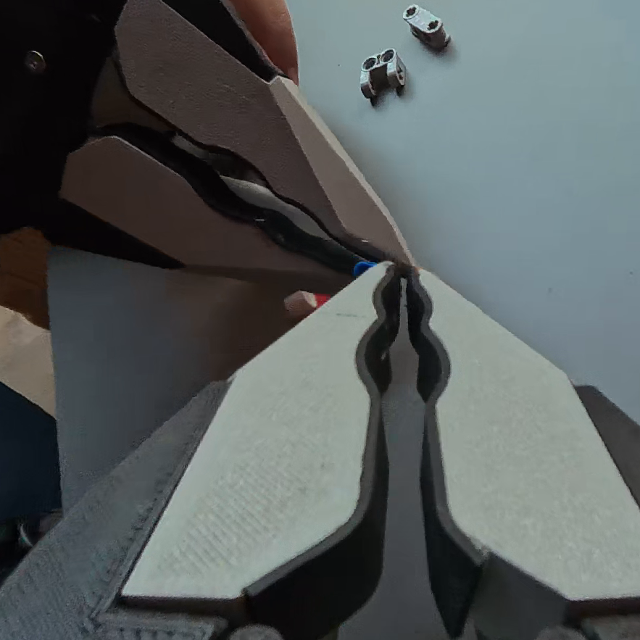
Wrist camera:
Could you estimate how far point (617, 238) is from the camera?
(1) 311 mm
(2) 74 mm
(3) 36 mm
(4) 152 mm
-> (4) 152 mm
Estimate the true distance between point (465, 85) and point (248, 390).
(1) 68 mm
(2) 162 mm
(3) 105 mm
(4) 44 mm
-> (2) 162 mm
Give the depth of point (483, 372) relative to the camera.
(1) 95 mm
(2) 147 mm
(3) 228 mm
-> (1) 95 mm
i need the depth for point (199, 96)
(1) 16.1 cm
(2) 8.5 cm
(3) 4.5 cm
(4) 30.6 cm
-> (1) 16.1 cm
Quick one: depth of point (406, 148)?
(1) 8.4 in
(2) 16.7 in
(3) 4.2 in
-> (1) 8.4 in
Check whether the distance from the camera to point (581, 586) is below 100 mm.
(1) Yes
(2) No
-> (1) Yes
